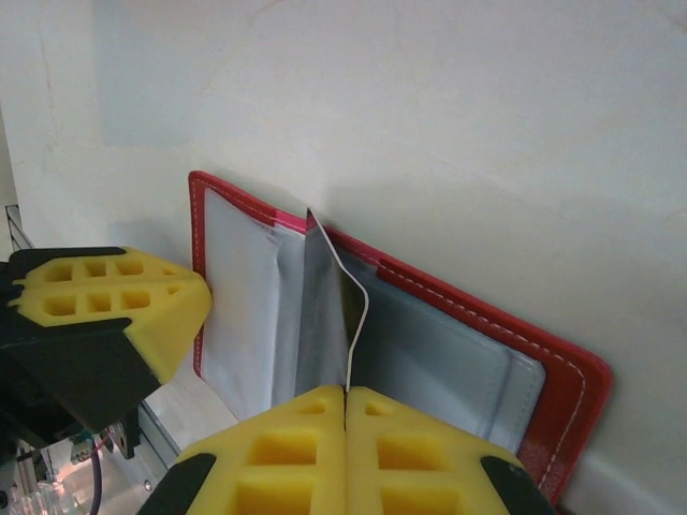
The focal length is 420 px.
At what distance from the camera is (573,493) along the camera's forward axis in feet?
0.303

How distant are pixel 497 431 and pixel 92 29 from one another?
276mm

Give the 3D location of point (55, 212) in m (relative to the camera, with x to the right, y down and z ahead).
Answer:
(-0.261, -0.041, 0.381)

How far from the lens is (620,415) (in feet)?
0.270

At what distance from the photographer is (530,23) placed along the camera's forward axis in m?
0.080

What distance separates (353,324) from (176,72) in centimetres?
13.5

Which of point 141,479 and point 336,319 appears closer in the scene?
point 336,319

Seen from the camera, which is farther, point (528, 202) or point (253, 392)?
point (253, 392)

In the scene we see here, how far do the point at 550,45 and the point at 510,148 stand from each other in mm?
20

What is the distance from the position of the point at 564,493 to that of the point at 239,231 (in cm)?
12.7

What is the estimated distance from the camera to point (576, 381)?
85mm

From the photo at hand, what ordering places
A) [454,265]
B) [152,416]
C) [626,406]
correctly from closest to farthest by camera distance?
[626,406], [454,265], [152,416]

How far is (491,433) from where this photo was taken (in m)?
0.100

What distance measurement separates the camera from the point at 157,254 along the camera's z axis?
9.10 inches

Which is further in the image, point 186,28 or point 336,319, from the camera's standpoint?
point 186,28

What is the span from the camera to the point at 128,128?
224 millimetres

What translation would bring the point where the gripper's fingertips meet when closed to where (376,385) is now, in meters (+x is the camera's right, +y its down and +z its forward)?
(0.009, 0.004, 0.031)

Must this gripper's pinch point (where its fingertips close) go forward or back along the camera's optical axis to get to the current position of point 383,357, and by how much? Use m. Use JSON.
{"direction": "forward", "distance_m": 0.026}

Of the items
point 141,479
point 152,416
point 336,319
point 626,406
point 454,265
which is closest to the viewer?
point 626,406

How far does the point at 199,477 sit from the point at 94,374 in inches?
4.39

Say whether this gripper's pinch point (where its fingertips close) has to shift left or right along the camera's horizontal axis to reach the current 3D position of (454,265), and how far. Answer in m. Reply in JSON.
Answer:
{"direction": "right", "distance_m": 0.026}

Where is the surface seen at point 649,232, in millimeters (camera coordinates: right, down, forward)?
(54, -4, 73)

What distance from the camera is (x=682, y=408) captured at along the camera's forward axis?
0.075 m

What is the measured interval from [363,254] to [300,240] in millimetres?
26

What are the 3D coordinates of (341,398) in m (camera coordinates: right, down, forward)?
(0.000, 0.028, 0.084)

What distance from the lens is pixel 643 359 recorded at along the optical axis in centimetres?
7.8

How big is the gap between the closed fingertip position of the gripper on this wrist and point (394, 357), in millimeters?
28
